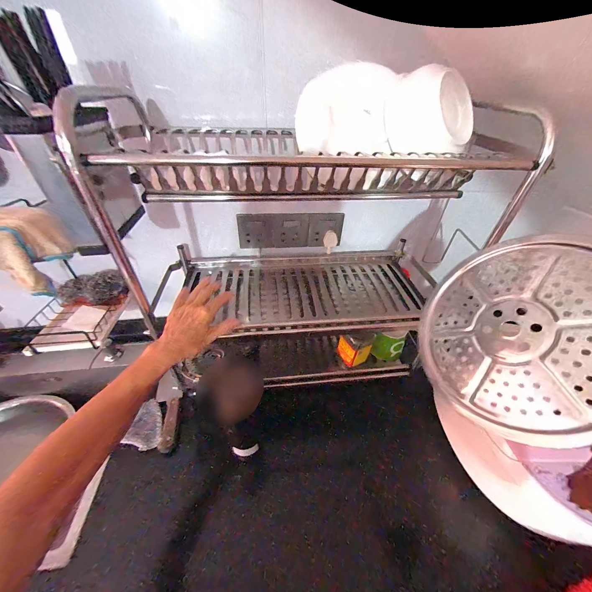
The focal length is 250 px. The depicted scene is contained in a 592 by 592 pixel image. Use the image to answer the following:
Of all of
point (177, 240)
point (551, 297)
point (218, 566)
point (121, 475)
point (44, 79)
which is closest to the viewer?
point (551, 297)

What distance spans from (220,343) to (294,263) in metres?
0.266

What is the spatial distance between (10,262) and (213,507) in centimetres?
53.3

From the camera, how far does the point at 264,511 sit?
0.462 meters

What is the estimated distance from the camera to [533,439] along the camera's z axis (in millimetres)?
252

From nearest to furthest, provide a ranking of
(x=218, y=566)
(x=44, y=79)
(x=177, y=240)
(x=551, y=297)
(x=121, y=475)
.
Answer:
(x=551, y=297), (x=44, y=79), (x=218, y=566), (x=121, y=475), (x=177, y=240)

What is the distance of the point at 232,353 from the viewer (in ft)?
1.925

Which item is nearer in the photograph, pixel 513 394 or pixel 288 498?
pixel 513 394

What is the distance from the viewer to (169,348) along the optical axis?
0.347 m

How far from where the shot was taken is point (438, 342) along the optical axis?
14.23 inches

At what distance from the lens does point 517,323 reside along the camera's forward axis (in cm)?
28.9

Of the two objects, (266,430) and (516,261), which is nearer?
(516,261)

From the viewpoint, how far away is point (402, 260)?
710 mm

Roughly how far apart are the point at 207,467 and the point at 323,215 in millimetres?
595

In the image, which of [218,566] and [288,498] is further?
[288,498]

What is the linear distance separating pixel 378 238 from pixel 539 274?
433 millimetres

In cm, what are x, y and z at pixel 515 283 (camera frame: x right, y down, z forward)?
(26.5, -1.5, 30.4)

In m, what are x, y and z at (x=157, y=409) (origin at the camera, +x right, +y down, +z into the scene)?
(-0.319, 0.262, 0.578)

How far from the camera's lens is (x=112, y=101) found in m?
0.386

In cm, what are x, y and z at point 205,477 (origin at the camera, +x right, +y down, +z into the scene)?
(-17.3, 34.6, 47.8)

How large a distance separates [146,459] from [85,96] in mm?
612

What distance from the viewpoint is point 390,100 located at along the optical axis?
36.5cm

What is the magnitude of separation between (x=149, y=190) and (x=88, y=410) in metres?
0.315
